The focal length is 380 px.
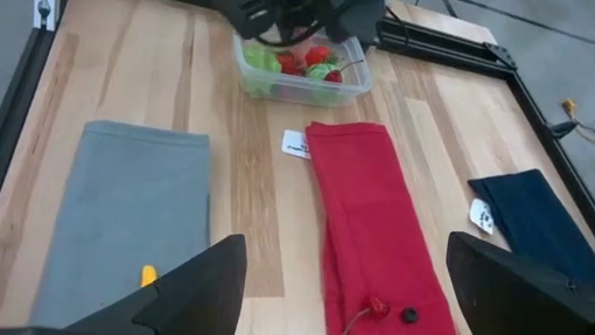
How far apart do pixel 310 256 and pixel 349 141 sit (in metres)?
0.156

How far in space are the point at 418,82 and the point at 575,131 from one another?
8.648 feet

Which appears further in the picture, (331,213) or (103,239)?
(331,213)

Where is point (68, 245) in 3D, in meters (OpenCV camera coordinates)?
(-0.177, 0.060, 0.294)

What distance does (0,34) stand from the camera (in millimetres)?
397

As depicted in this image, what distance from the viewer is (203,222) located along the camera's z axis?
341mm

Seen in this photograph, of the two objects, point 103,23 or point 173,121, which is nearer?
point 173,121

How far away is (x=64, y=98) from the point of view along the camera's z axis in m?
0.377

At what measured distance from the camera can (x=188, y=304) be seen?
0.227 feet

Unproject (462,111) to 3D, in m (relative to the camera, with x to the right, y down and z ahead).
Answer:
(0.269, -0.091, 0.608)

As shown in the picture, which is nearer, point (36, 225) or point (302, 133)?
point (36, 225)

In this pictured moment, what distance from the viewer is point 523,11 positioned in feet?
11.643

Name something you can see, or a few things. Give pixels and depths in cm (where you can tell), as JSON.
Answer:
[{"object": "tupperware", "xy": [301, 69]}, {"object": "long red cloth", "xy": [375, 250], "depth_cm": 38.4}]

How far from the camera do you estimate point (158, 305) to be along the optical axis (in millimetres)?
65

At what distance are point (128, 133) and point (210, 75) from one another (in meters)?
0.140

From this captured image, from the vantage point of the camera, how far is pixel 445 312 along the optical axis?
37.0 centimetres

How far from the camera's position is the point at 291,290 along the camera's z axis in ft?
1.115

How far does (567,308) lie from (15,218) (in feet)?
1.173
